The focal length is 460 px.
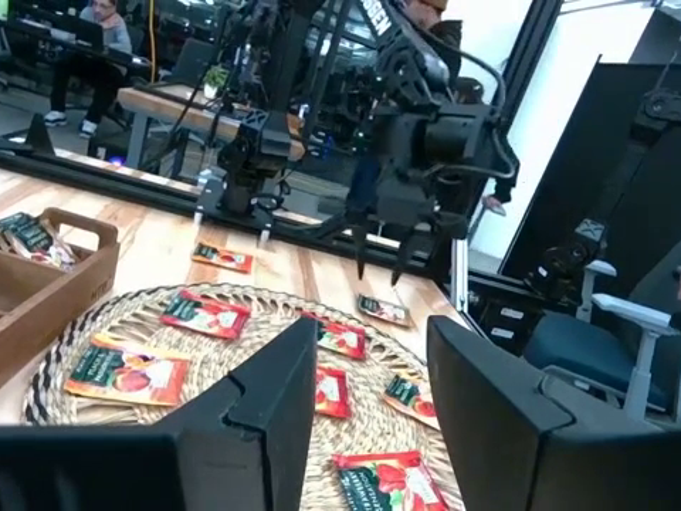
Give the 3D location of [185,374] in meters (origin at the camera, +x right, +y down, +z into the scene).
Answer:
(-0.123, 0.094, 0.361)

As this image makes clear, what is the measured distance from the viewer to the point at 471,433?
0.081m

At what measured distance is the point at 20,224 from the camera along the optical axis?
388 mm

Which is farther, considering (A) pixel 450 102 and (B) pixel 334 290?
(B) pixel 334 290

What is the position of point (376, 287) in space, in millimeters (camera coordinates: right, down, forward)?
(55, 49, 708)

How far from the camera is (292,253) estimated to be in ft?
2.382

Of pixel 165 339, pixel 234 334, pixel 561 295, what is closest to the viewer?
pixel 165 339

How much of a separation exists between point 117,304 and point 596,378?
1514 mm

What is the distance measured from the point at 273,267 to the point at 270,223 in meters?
0.120

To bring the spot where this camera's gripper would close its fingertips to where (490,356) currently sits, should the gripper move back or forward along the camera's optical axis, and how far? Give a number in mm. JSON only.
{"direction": "back", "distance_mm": 27}

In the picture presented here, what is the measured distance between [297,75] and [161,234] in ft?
0.998

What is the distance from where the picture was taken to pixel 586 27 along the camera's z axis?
2858mm

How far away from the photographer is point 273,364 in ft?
0.256

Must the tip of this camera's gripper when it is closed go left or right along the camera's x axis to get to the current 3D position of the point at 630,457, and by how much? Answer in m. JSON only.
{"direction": "right", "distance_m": 0.020}

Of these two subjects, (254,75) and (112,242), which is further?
(254,75)

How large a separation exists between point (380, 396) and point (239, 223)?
41.0 cm

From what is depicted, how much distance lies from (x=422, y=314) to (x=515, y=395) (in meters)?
0.612

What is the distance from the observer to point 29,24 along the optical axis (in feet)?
10.067

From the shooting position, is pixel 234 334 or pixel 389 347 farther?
pixel 389 347

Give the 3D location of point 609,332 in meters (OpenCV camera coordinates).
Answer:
(1.047, 0.302, 1.792)

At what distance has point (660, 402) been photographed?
1.403 metres

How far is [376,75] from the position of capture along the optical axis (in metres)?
0.550

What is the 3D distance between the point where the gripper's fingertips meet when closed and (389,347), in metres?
0.426

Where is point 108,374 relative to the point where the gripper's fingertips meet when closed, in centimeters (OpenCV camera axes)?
(-17.8, 6.6, 22.1)

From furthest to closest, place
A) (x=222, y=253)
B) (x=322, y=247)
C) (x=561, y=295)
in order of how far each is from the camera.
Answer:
(x=561, y=295), (x=322, y=247), (x=222, y=253)

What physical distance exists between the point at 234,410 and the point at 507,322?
89.5 centimetres

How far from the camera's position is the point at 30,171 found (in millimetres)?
670
